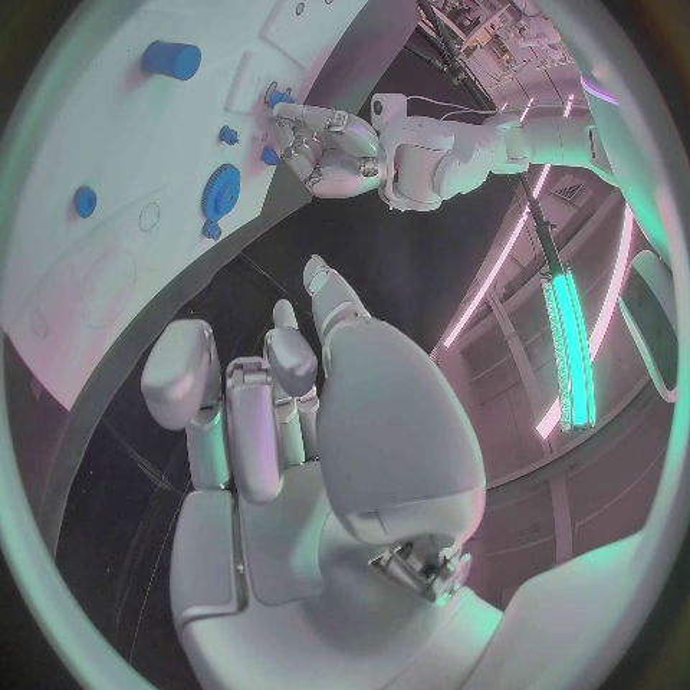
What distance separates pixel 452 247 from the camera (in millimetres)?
1019

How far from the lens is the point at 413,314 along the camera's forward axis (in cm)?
118.8

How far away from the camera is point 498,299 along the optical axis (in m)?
2.148

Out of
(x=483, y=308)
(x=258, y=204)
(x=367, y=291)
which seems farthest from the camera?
(x=483, y=308)

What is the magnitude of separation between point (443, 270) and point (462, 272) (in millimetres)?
159

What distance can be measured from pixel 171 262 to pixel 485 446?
326.9 cm

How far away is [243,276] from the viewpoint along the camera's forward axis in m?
0.779

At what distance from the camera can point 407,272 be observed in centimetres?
105.9

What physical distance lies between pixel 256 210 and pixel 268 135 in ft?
0.460

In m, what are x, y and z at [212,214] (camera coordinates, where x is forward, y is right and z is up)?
(0.183, -0.151, 0.125)

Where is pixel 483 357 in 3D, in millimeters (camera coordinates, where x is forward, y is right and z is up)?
(2415, 2167, -148)

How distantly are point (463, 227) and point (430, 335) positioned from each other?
24.66 inches

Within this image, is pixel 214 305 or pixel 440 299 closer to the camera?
pixel 214 305

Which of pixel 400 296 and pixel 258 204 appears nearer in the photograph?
pixel 258 204

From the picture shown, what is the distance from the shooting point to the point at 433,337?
1.292m

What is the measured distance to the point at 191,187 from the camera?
0.455ft

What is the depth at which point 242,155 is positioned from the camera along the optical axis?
0.183 meters

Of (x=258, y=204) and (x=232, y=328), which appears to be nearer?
(x=258, y=204)

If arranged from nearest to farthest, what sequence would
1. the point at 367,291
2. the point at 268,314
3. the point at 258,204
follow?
the point at 258,204 < the point at 268,314 < the point at 367,291

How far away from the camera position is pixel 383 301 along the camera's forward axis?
1.122 meters

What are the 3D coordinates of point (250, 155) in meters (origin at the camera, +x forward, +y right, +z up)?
(0.199, -0.118, 0.205)

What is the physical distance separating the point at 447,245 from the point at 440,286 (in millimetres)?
218

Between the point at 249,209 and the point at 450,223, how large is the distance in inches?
44.23
